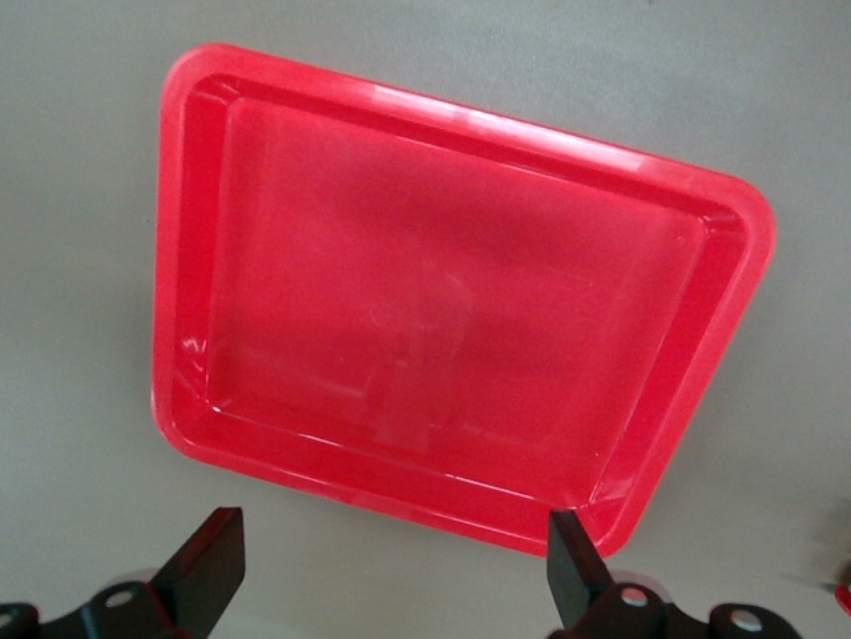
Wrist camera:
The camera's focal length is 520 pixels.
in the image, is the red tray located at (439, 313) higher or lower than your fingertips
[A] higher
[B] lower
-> A
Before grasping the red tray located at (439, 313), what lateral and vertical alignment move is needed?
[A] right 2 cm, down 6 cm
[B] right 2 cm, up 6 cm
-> B
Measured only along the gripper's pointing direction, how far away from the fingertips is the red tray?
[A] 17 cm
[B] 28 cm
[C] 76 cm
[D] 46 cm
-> A
